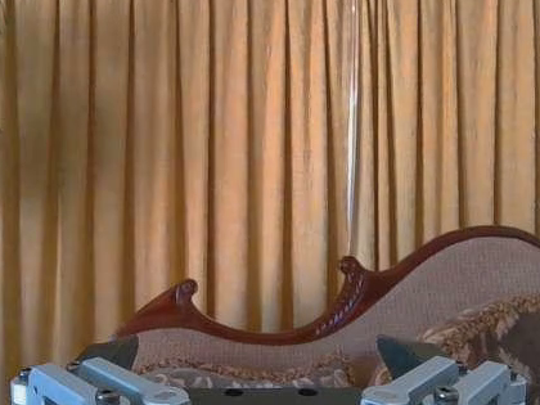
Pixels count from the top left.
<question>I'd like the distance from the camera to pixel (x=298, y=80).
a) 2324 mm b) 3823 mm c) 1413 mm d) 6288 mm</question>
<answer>a</answer>
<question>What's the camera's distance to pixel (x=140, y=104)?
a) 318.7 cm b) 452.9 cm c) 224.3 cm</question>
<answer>c</answer>
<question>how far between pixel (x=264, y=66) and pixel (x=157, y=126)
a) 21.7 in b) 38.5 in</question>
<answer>a</answer>
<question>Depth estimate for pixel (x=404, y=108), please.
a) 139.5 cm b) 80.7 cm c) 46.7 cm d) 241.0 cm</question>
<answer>d</answer>
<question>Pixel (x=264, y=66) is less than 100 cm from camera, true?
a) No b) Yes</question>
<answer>a</answer>
